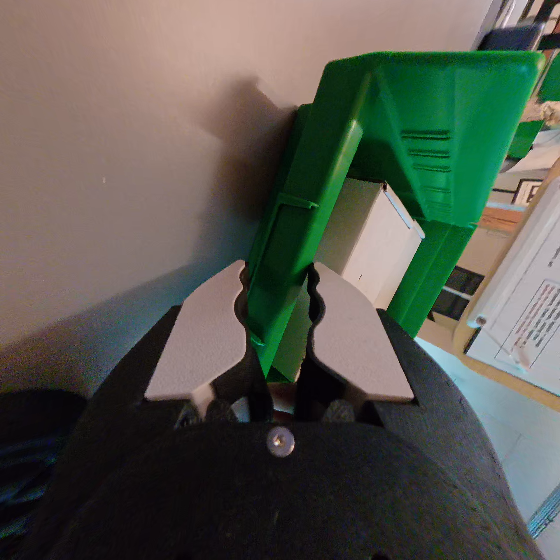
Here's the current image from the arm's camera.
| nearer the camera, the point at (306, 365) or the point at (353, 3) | the point at (306, 365) |
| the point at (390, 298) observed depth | 11.7 in |
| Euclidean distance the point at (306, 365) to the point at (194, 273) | 3.5 in |
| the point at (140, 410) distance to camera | 2.3 in |
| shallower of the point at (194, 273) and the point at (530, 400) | the point at (194, 273) |
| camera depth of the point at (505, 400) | 134.7 in |
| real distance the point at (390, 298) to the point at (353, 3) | 10.4 in |
